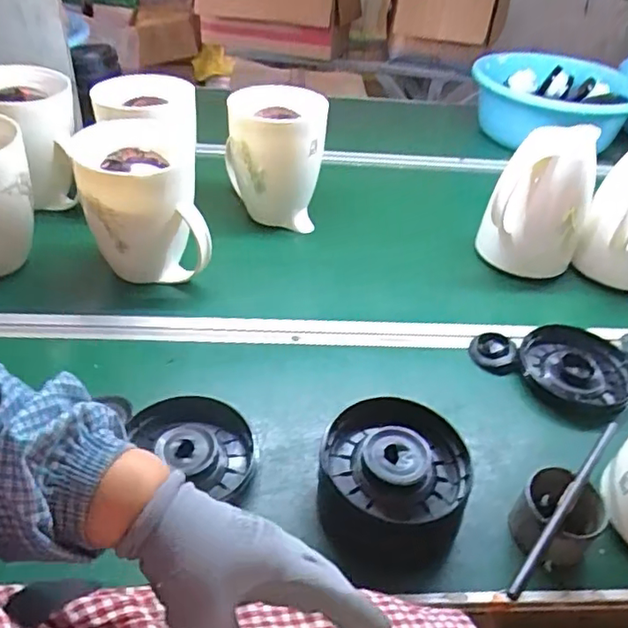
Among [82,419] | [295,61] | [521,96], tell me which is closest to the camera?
[82,419]

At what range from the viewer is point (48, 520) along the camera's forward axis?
1.056 feet

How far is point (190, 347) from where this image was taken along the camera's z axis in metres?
0.712

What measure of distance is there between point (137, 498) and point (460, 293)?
0.611 meters

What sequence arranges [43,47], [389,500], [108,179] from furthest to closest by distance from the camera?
[43,47]
[108,179]
[389,500]

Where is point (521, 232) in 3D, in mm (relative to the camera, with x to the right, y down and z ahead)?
(300, -118, 852)

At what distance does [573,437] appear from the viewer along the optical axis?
659 mm

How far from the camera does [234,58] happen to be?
161.3 cm

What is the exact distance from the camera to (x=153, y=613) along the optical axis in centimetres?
40.7

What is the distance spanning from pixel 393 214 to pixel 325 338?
298 mm

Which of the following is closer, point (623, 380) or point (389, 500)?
point (389, 500)

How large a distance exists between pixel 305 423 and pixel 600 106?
0.874 metres

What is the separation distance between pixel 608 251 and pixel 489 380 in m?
0.294

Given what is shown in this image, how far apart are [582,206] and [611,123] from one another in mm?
401

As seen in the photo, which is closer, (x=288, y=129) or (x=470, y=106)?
(x=288, y=129)

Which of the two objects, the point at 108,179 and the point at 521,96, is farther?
the point at 521,96

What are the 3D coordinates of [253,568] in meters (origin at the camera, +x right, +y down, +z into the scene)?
(-0.034, 0.144, 0.335)

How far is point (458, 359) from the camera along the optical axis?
0.739 meters

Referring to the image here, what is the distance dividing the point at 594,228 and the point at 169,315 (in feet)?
1.991

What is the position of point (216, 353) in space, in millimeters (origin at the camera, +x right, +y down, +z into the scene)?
(-116, 47, 706)

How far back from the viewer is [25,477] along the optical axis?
310 millimetres

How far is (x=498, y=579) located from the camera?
527 mm

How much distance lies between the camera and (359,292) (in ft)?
2.766
